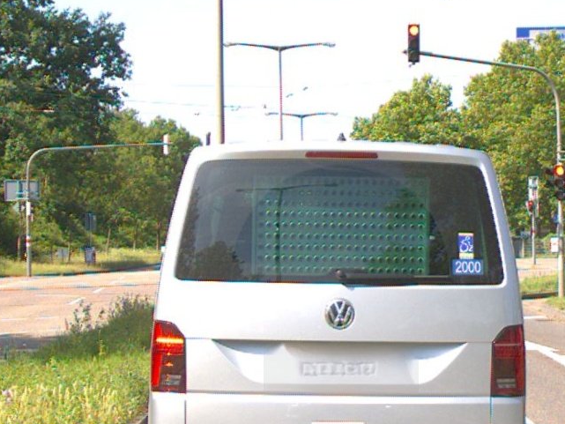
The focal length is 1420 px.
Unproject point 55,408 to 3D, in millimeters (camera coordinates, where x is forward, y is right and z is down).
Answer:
(9916, -1559, 1295)

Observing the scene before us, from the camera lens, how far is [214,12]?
31.7 meters

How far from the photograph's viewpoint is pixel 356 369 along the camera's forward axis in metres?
6.54

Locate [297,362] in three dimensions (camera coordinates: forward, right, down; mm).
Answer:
(6453, 70, 650)

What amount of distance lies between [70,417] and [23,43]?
227 ft

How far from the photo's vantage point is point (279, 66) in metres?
67.8

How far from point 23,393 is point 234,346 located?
191 inches

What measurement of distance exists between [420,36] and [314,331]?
25.5 m

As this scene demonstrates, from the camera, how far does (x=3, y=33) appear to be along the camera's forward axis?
251 ft

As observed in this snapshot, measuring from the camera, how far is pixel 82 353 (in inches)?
571

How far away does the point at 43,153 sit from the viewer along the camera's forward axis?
250 feet

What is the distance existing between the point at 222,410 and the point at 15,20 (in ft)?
253

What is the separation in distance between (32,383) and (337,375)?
5.51 metres

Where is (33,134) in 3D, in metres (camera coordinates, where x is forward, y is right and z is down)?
(75.39, -12.95, -3.85)

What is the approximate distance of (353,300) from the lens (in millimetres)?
6708

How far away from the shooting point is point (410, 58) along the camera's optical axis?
103 feet

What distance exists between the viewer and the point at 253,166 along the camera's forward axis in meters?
6.59

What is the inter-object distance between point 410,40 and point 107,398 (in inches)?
863
